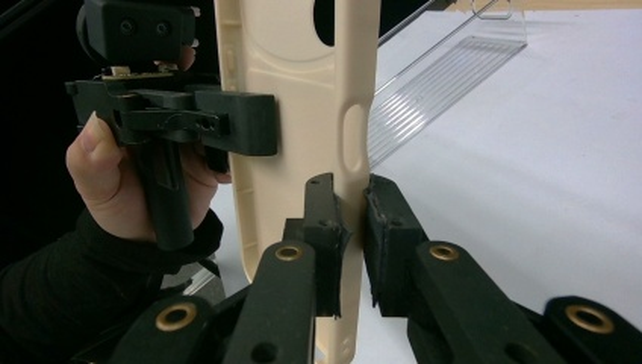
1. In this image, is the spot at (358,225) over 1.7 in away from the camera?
Yes
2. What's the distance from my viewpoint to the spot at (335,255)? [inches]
2.9 in
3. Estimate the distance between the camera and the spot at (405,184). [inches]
12.5 in
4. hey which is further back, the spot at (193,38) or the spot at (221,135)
The spot at (193,38)
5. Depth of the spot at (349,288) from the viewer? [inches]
3.8 in
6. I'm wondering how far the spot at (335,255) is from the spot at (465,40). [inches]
18.2 in
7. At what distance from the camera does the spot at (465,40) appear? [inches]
17.3 in
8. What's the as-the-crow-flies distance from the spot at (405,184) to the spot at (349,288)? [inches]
9.2 in
